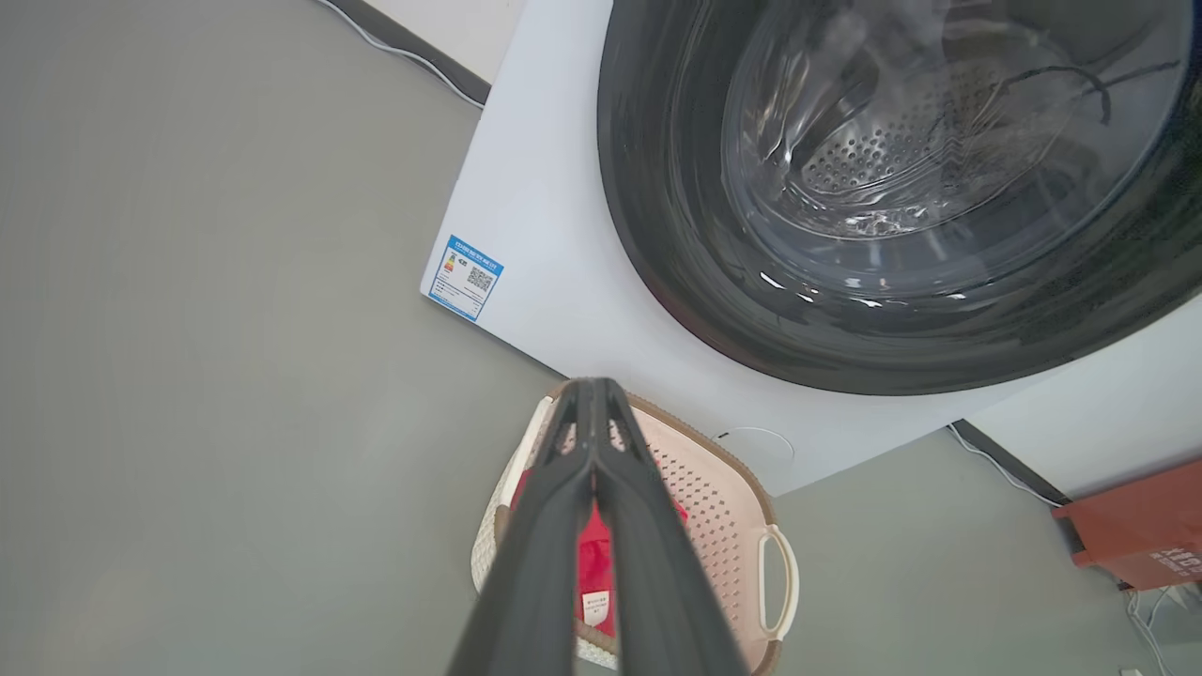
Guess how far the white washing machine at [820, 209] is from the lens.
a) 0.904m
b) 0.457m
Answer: b) 0.457m
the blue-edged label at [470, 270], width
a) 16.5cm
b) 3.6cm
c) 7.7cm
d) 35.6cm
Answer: c) 7.7cm
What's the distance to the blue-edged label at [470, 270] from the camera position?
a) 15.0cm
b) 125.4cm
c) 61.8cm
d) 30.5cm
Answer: c) 61.8cm
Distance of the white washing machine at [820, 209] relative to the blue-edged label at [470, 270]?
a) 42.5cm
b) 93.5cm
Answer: a) 42.5cm
